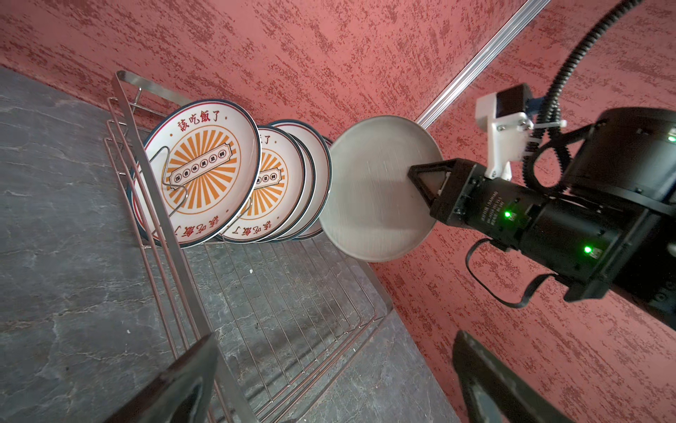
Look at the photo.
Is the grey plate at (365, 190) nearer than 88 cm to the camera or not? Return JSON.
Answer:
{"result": true}
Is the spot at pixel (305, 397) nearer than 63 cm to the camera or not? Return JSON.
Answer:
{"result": true}
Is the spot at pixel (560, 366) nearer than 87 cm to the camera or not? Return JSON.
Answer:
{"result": true}
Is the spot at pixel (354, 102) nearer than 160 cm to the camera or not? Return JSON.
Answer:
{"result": true}
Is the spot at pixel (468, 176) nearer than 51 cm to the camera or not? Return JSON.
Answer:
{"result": true}
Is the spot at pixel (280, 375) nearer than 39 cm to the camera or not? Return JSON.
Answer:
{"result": true}
